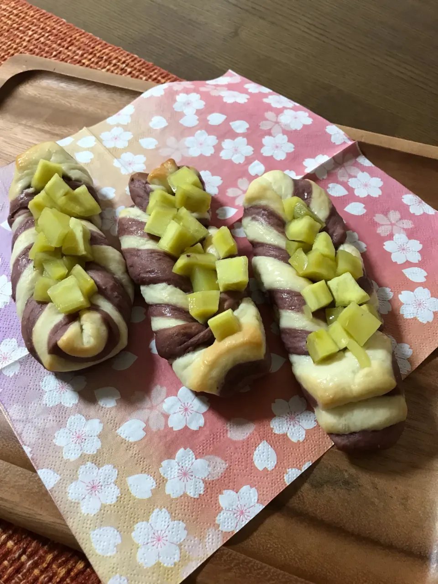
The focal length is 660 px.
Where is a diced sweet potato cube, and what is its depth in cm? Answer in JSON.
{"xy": [224, 325], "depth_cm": 35.1}
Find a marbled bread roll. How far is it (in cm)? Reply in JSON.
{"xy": [340, 376], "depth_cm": 34.0}
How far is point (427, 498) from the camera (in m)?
0.344
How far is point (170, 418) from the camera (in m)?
0.365
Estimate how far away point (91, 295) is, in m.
0.368
